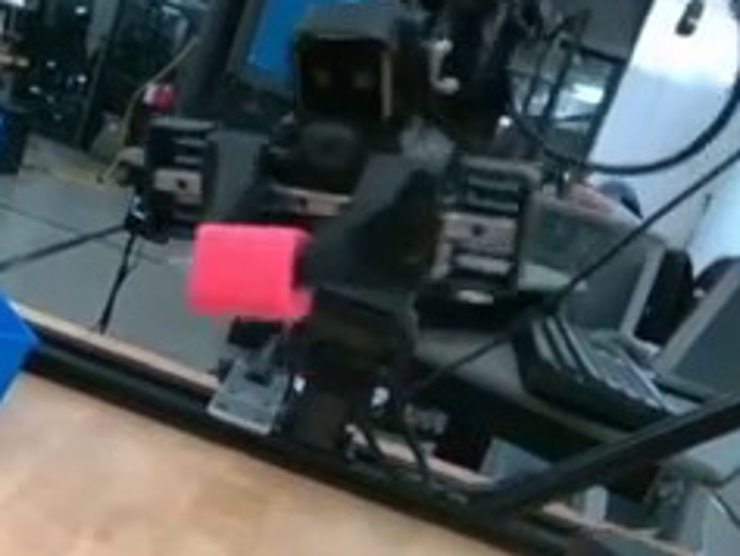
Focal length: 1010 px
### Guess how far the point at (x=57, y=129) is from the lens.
468.0 cm

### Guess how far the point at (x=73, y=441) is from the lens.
63.9 cm

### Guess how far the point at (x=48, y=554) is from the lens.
48.3 cm

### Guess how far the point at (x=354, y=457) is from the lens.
77.2 cm

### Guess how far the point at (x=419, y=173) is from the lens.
43.2 cm

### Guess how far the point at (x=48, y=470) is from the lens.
58.0 cm

